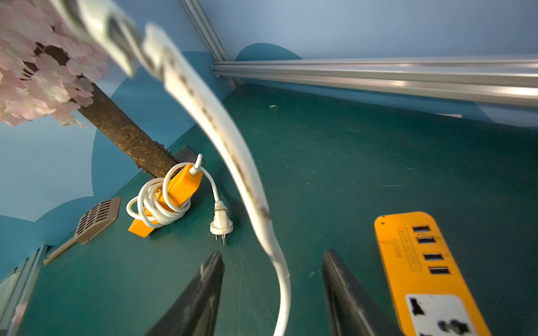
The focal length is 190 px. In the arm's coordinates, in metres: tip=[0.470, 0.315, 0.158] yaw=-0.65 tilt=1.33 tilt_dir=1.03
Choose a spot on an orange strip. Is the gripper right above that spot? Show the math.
Orange strip: at (180, 186)
Where the gripper would land: (326, 324)
Offset right in the picture ~ -0.198 m
Offset up in the picture ~ 0.173 m
Picture right, in the arm's axes = (cos(yaw), sin(yaw)) = (cos(-0.65), sin(-0.65)) = (0.796, -0.605)
Picture up, in the arm's axes = (-sin(yaw), cos(yaw)) = (0.605, 0.796)
Move = offset right * picture right + offset up * picture up = -0.198 * (0.796, -0.605) + 0.173 * (0.605, 0.796) = (-0.053, 0.257) m
Goal = tip + move = (0.470, 0.315) + (-0.053, 0.257) = (0.417, 0.572) m
Length of the move = sqrt((-0.053)**2 + 0.257**2) = 0.262 m
Lined up (within 0.02 m)? 0.262 >= 0.02, so no
